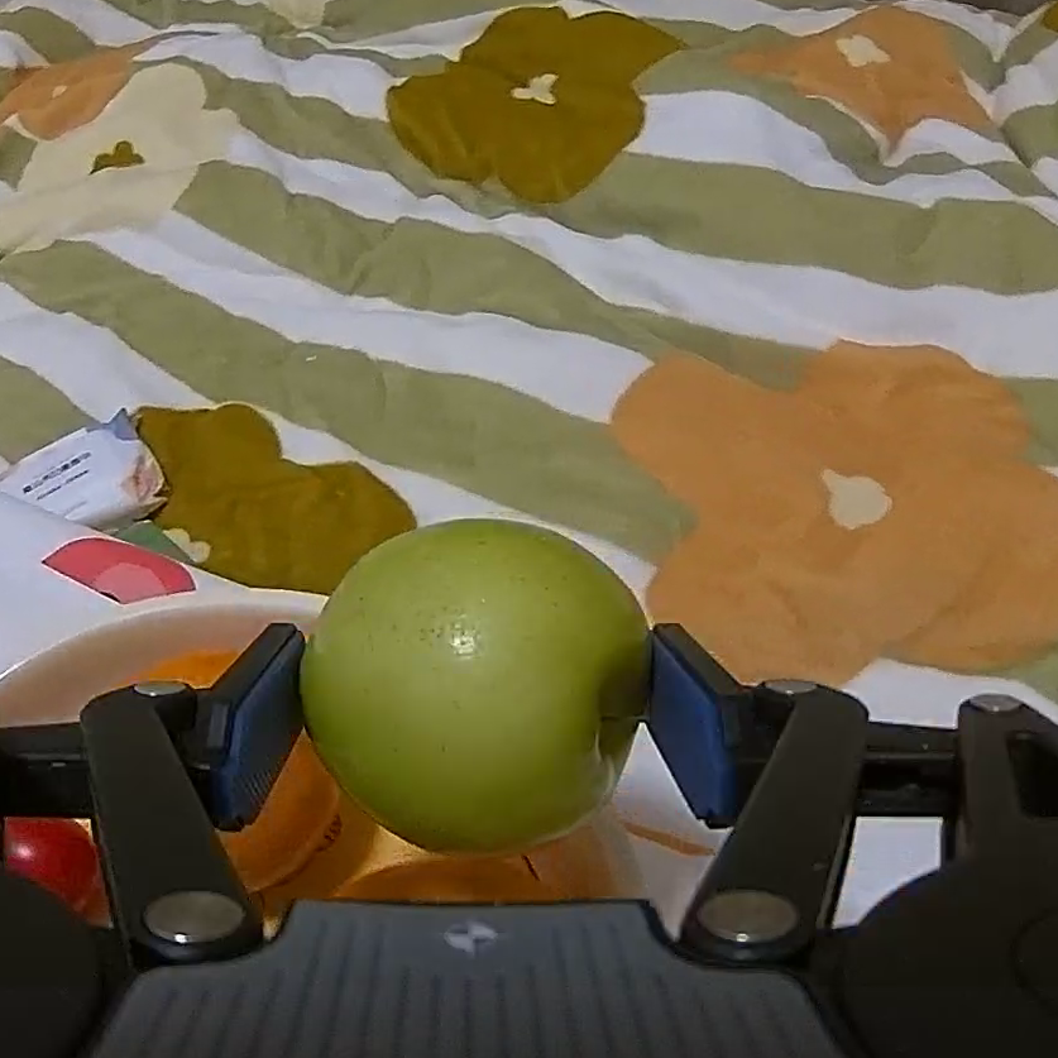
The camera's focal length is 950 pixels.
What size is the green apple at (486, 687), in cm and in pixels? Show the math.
True size ≈ 4.8 cm
Edges: (301, 687), (649, 687)
Size in the image = 649 - 301 = 348 px
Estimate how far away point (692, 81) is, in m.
0.69
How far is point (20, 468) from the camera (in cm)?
58.2
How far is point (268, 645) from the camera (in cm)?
12.9
